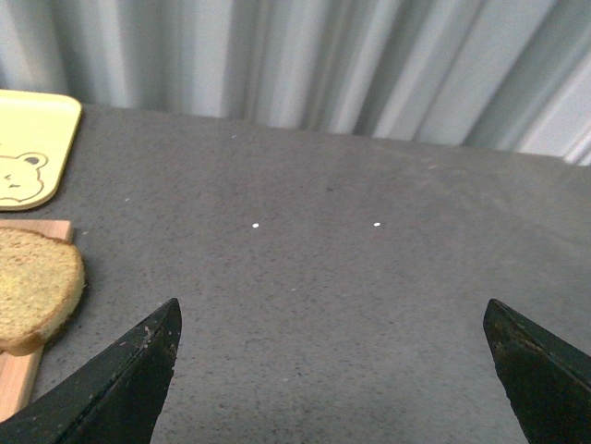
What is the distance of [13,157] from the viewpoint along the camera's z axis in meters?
0.433

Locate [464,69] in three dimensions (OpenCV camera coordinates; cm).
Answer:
(28.2, -26.3, 61.2)

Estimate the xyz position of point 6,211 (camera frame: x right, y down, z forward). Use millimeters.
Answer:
(-303, -16, 382)

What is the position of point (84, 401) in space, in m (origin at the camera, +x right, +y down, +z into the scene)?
(-0.037, 0.030, 0.063)

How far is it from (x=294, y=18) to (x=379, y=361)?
47.0 cm

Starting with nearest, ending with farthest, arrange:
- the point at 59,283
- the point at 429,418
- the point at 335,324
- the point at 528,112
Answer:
the point at 59,283 < the point at 429,418 < the point at 335,324 < the point at 528,112

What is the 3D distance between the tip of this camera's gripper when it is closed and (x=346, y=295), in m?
0.311

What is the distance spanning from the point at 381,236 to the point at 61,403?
0.451 meters

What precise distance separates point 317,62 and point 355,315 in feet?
1.313

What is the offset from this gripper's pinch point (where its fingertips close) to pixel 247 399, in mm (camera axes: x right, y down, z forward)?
(-49, 121, 203)

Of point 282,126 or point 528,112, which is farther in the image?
point 528,112

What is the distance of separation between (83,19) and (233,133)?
0.250 m

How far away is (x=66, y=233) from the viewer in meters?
0.359

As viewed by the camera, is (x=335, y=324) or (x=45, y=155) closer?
(x=335, y=324)

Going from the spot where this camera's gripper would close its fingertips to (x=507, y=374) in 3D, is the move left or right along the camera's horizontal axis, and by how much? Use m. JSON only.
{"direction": "right", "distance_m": 0.044}

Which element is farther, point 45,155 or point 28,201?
point 45,155

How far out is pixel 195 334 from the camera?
1.090 feet

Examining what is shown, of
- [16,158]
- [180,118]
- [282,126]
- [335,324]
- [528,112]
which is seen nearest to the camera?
[335,324]

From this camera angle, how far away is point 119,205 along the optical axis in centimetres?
42.1

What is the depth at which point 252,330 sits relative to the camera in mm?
348

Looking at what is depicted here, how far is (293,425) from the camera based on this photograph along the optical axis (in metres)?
0.297

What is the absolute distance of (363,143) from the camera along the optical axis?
662mm

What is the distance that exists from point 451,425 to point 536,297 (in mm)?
236

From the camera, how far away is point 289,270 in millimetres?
409

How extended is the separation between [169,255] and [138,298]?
2.28 inches

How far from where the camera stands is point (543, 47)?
60.0cm

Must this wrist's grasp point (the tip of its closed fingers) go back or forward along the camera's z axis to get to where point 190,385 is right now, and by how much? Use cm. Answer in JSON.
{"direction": "forward", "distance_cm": 20.1}
